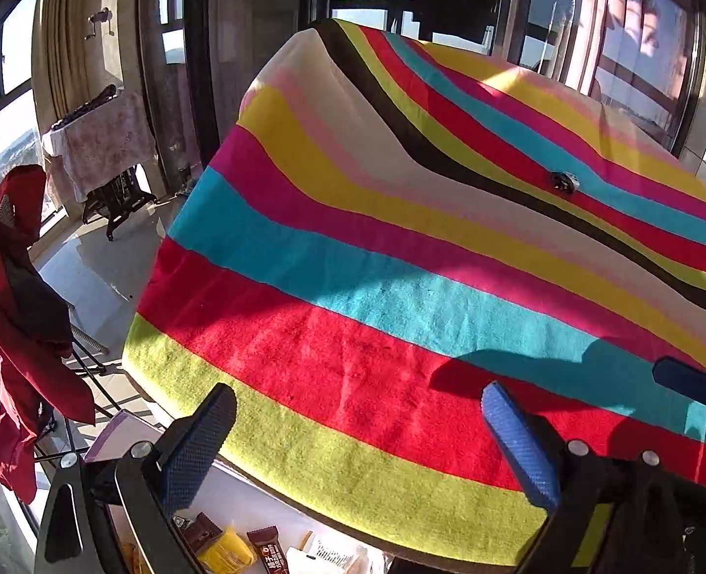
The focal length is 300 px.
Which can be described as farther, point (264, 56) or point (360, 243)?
point (264, 56)

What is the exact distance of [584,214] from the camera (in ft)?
1.078

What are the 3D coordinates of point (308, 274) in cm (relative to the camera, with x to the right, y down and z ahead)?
(-3.1, -0.9, 21.3)

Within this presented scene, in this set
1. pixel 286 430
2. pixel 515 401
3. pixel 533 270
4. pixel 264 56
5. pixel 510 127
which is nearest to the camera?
pixel 515 401

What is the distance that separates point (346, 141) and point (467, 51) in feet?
1.159

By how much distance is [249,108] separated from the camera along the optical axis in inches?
8.56

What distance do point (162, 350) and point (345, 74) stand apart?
0.304 meters

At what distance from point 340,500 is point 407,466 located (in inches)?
1.47

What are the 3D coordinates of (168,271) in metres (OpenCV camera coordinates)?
(-0.143, -0.014, 0.204)

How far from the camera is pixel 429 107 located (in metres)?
0.353

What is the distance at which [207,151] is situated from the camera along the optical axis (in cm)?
125.8

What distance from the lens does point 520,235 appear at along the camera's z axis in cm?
26.8

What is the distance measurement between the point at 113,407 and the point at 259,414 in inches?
41.02

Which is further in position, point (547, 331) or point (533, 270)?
point (533, 270)

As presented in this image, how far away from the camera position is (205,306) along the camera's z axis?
189 millimetres

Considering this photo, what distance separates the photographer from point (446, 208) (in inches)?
11.21

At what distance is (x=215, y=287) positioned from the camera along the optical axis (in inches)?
7.92

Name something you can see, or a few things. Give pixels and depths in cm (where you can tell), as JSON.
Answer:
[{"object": "red jacket", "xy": [14, 322]}, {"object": "brown chocolate bar", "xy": [271, 562]}, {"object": "yellow packet", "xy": [225, 553]}, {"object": "white box", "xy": [117, 435], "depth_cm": 23.2}, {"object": "striped cloth", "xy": [411, 273], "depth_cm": 21.8}, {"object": "small covered table", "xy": [97, 146]}]
